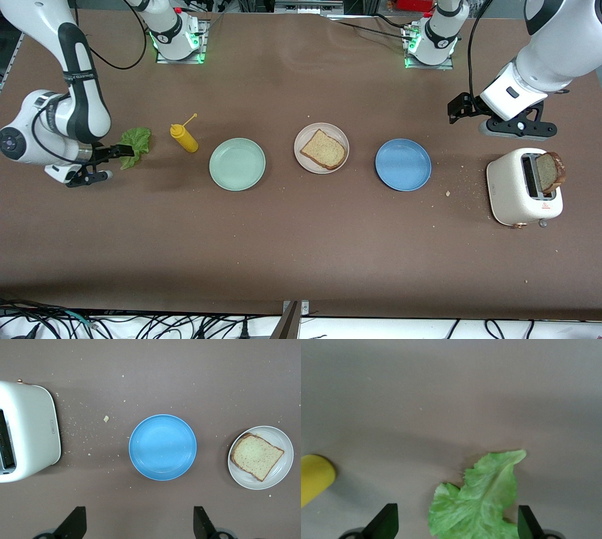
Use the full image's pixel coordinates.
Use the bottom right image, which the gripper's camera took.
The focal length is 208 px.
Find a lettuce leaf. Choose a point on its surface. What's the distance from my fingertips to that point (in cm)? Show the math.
Where the fingertips would meet: at (459, 509), depth ≈ 16.4 cm
Lettuce leaf: at (477, 511), depth ≈ 24.8 cm
Ahead = object depth - fingertip depth = 24.8 - 16.4 = 8.4 cm
Right of the fingertips ≈ 1.5 cm
Down from the fingertips ≈ 3.2 cm
Distance = √(ahead² + right² + down²) = √(8.4² + 1.5² + 3.2²) = 9.1 cm
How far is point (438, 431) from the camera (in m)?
0.23
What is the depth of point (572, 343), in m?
0.18
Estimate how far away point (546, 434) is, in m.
0.21
